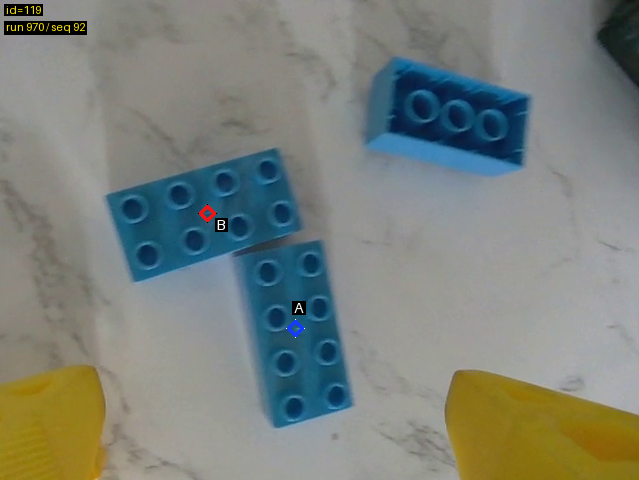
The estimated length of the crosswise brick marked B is 0.062 meters.
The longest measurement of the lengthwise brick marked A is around 0.063 meters.
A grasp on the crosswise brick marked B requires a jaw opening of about 0.030 meters.
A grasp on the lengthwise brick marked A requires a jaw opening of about 0.031 meters.
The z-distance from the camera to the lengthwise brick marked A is 0.162 meters.
